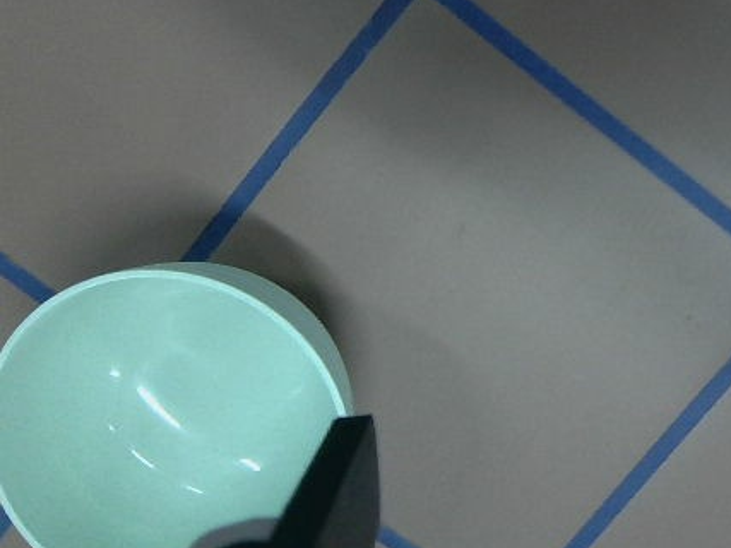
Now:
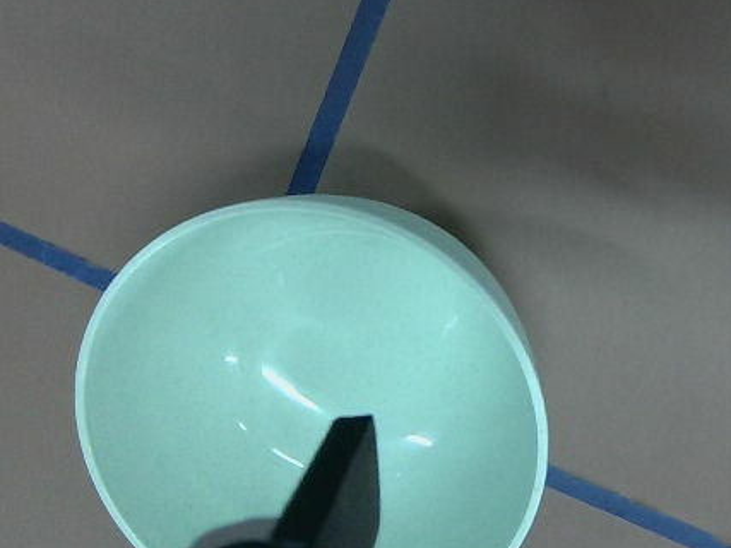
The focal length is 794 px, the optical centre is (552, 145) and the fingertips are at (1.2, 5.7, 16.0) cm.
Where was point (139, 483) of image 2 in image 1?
[19, 457]
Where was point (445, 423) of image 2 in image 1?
[274, 454]
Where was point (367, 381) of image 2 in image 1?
[219, 408]
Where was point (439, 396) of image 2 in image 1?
[273, 431]
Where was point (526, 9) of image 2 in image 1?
[415, 158]
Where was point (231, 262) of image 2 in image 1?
[130, 301]
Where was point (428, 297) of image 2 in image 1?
[282, 356]
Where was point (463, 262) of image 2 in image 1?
[313, 340]
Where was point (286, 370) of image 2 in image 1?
[156, 388]
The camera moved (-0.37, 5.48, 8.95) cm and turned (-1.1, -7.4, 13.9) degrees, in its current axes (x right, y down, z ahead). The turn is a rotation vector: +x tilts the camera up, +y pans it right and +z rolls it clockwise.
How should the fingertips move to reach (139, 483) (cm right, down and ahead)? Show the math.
Match in image 1: (19, 457)
Lens distortion: small
With the camera's turn undone = (19, 457) rotated by (1.1, 7.4, -13.9) degrees = (239, 518)
Parallax in x = 239 - 139 = 100 px
Pixels from centre = 239 - 552 = -313 px
Depth = (focal length × move right - pixels from centre × move ahead) / parallax = (794 × (-0.37) - (-313) × 8.95) / 100 = (-293.78 - (-2801.35)) / 100 = 2507.57 / 100 = 25.1 cm
Right of the camera = (x - centre x) × depth / focal length = (139 - 552) × 25.1 / 794 = -13.1 cm
Down from the camera = (y - centre y) × depth / focal length = (483 - 145) × 25.1 / 794 = 10.7 cm
From the fingertips = (right, down, depth) - fingertips = (-13.1, 10.7, 25.1) - (1.2, 5.7, 16.0) = (-14.3, 5.0, 9.1) cm
Between the fingers? no
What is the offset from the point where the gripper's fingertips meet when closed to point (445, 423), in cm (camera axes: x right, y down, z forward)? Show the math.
Match in image 1: (274, 454)
Lens distortion: small
With the camera's turn undone = (274, 454) rotated by (1.1, 7.4, -13.9) degrees = (462, 471)
Parallax in y = 471 - 423 = 48 px
Pixels from centre = 471 - 145 = 326 px
Depth = (focal length × move down - pixels from centre × move ahead) / parallax = (794 × 5.48 - 326 × 8.95) / 48 = (4351.12 - 2917.7) / 48 = 1433.42 / 48 = 29.9 cm
Right of the camera = (x - centre x) × depth / focal length = (445 - 552) × 29.9 / 794 = -4.0 cm
Down from the camera = (y - centre y) × depth / focal length = (423 - 145) × 29.9 / 794 = 10.5 cm
From the fingertips = (right, down, depth) - fingertips = (-4.0, 10.5, 29.9) - (1.2, 5.7, 16.0) = (-5.2, 4.8, 13.9) cm
Between the fingers? no
